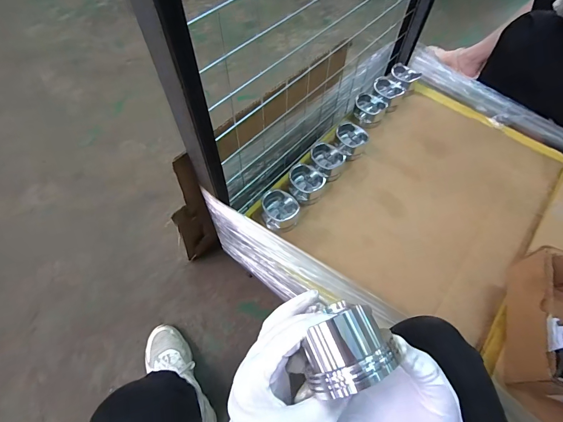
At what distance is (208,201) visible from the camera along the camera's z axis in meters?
0.55

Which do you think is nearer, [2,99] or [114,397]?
[114,397]

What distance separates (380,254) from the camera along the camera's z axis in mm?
608

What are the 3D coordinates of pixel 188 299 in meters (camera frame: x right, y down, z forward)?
(-0.243, 0.233, 0.848)

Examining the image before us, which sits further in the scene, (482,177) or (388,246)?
(482,177)

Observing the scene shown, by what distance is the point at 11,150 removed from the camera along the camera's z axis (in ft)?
3.52

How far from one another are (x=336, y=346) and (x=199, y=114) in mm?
295

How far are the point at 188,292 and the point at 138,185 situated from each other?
17.95 inches

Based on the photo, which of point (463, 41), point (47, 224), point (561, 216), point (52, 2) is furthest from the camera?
point (52, 2)

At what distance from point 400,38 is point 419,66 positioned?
101 mm

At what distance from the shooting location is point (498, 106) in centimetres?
80.8

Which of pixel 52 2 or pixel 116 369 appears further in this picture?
pixel 52 2

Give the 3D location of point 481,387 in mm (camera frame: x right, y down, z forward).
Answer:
(214, 189, 348)

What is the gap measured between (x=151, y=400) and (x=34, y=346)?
59.4 cm

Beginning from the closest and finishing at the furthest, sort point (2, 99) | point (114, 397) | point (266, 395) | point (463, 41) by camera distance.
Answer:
point (266, 395), point (114, 397), point (2, 99), point (463, 41)

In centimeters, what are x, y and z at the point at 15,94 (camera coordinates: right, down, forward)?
(-97.7, -42.7, 118.3)

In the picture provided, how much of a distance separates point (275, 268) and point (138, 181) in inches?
28.65

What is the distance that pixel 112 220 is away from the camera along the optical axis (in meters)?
0.94

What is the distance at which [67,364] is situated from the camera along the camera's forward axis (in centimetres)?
74.6

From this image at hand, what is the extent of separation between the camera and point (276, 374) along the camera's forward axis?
0.24m

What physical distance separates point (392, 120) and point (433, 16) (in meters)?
0.94

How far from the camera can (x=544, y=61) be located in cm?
76.5

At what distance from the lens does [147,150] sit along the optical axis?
1.14 meters
